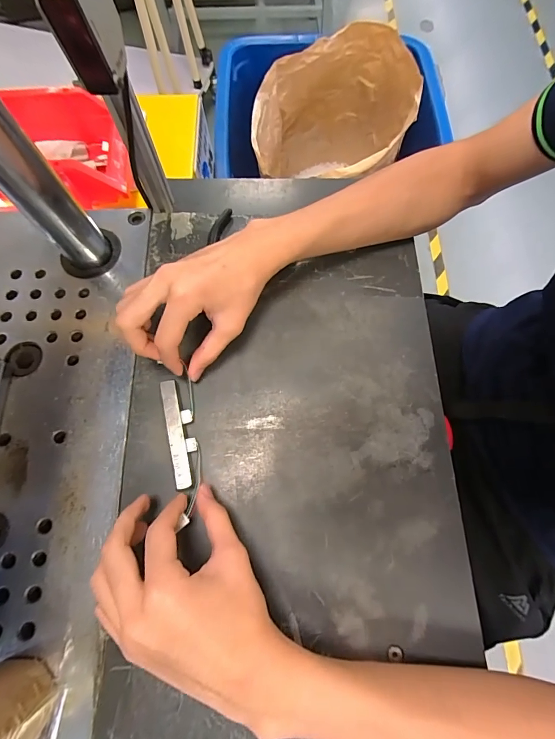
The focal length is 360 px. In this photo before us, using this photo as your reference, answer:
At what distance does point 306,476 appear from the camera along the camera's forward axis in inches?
12.85

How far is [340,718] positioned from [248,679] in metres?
0.061

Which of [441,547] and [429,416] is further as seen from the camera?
[429,416]

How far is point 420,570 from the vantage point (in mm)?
300

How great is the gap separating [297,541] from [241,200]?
39.1 cm

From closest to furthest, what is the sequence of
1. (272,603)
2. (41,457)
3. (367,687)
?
(367,687) → (272,603) → (41,457)

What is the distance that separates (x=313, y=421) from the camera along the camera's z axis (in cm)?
34.1

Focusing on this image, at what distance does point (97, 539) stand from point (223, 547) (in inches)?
4.76

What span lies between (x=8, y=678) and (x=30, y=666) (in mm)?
20

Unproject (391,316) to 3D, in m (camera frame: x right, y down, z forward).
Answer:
(0.122, -0.056, 0.374)

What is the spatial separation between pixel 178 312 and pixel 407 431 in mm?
231

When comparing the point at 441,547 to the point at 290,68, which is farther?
the point at 290,68

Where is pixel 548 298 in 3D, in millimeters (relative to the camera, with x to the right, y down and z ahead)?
(317, -84, 401)

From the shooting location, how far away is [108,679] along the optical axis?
285 mm

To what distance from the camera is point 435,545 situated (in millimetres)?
303

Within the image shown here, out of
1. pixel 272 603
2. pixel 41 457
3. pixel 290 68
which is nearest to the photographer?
pixel 272 603

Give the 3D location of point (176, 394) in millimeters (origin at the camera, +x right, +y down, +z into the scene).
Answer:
(-91, 22, 339)

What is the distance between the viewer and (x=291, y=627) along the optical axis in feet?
0.969

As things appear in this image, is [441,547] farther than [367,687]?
Yes

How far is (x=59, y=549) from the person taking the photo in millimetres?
315

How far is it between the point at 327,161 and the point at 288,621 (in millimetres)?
1103

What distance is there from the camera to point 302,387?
13.98 inches

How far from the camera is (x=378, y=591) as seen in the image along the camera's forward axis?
29.9cm
